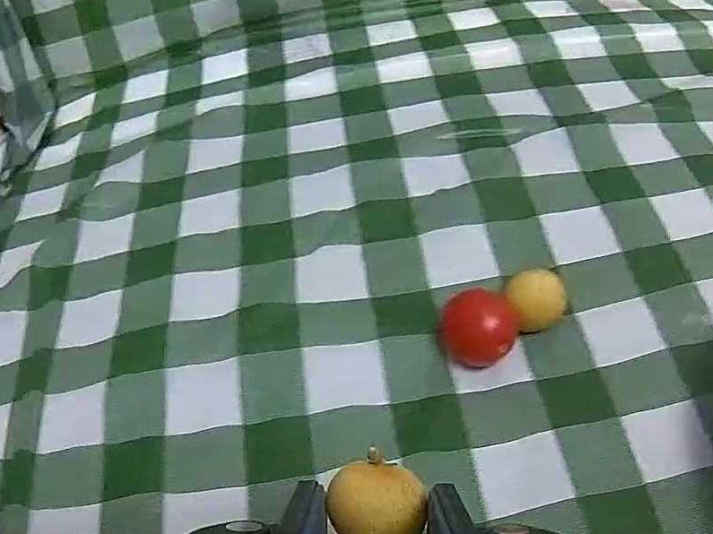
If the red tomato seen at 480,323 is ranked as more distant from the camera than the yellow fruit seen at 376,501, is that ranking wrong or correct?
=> correct
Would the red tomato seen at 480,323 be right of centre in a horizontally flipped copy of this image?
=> no
